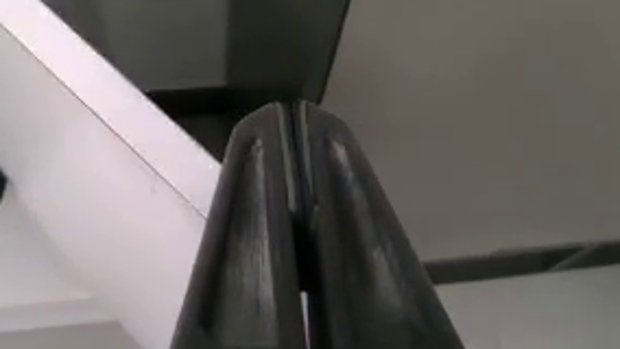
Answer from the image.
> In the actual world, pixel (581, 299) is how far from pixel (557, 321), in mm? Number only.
52
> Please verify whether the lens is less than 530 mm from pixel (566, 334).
nope
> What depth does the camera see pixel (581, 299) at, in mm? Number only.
1073
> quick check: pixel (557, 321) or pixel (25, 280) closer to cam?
pixel (25, 280)
